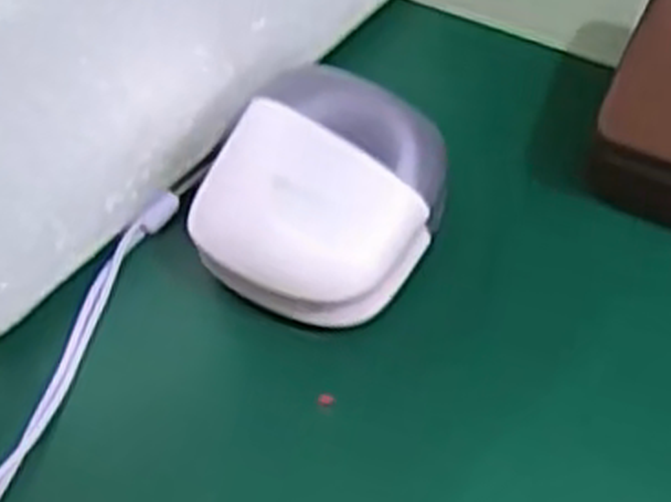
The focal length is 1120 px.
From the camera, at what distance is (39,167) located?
0.250m

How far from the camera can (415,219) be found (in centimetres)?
26.7

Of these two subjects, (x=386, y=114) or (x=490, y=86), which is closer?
(x=386, y=114)

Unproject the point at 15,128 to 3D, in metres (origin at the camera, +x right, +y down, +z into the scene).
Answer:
(-0.068, -0.026, 0.237)

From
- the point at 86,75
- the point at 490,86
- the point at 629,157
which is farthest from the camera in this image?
the point at 490,86

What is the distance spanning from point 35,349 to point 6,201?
0.158 ft

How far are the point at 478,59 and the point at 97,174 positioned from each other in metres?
0.117

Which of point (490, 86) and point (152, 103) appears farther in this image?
point (490, 86)

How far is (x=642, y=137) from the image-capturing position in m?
0.268

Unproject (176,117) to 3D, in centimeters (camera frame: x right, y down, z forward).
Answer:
(-4.0, -3.3, 27.7)

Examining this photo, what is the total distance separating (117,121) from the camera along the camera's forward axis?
26.2 cm

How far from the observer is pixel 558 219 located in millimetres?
292

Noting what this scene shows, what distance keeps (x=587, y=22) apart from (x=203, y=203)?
0.129 meters

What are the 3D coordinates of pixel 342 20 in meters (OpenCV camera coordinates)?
(0.002, -0.064, 0.308)

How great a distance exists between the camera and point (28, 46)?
0.736ft

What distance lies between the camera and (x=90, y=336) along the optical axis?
0.286 meters

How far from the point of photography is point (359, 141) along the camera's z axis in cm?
27.3

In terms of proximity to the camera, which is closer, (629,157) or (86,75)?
(86,75)

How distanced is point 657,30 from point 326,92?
3.32 inches

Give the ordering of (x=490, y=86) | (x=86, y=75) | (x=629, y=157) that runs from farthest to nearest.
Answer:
(x=490, y=86) → (x=629, y=157) → (x=86, y=75)

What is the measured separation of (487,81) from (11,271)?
14.0 cm

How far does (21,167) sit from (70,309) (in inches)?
2.04

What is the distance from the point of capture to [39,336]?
282 mm
